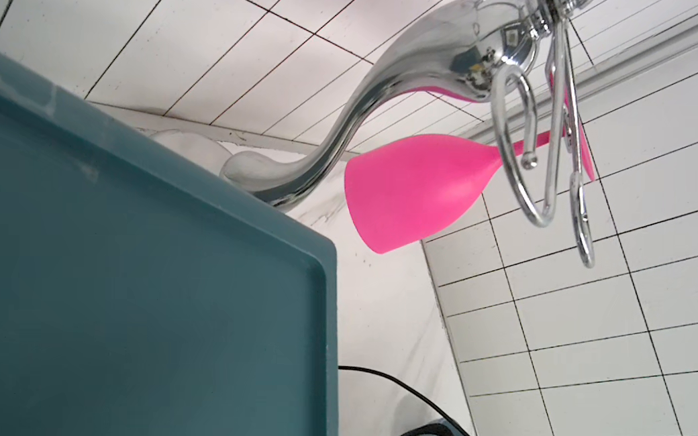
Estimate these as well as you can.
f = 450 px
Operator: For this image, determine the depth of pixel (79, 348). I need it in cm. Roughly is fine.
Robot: approximately 9 cm
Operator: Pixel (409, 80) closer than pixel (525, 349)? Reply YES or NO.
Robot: YES
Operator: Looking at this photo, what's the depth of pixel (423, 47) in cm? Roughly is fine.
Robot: approximately 27 cm
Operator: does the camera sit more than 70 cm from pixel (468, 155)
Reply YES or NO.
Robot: NO
